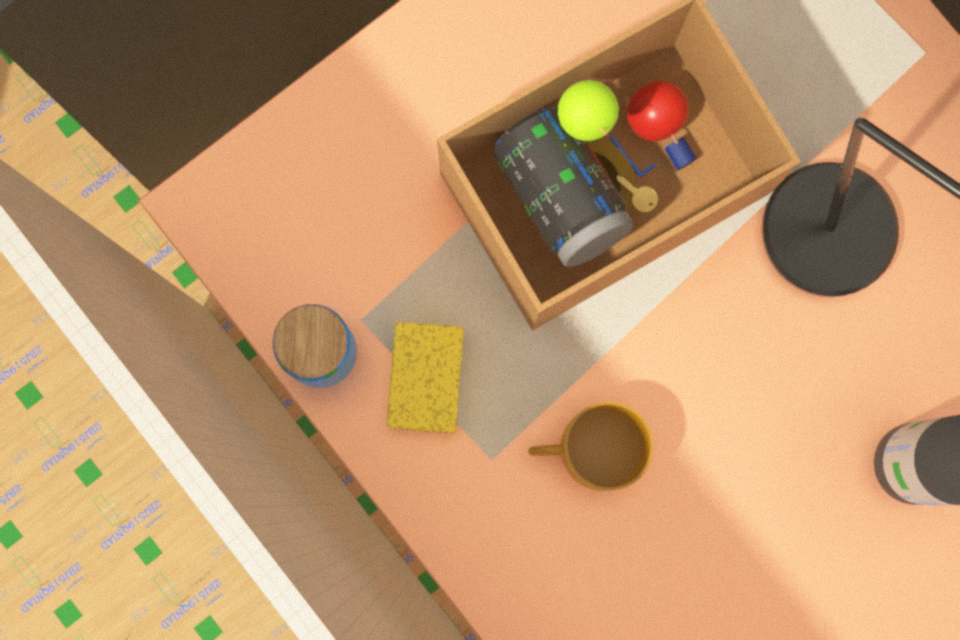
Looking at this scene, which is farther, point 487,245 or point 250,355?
point 250,355

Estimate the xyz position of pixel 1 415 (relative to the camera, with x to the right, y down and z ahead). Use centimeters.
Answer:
(-74.9, 14.9, 247.6)

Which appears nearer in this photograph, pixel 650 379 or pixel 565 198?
pixel 565 198

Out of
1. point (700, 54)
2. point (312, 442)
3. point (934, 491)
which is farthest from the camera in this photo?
point (312, 442)

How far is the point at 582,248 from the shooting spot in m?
1.586

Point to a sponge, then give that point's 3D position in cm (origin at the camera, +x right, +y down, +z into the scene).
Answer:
(425, 377), at (-5.7, 6.1, 166.8)

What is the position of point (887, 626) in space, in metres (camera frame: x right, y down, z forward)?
(0.434, 0.326, 1.682)

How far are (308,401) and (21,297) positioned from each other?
965 mm

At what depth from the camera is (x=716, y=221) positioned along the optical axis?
1686mm

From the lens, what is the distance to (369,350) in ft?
5.617

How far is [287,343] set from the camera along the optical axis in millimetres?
1591

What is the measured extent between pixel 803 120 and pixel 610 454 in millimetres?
426

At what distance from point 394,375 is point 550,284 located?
199mm

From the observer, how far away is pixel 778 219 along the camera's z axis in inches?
67.34

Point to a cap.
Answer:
(680, 153)

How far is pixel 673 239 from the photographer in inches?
63.06

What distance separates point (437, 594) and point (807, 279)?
0.975m

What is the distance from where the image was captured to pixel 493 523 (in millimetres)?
1692

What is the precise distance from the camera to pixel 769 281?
172.3 centimetres
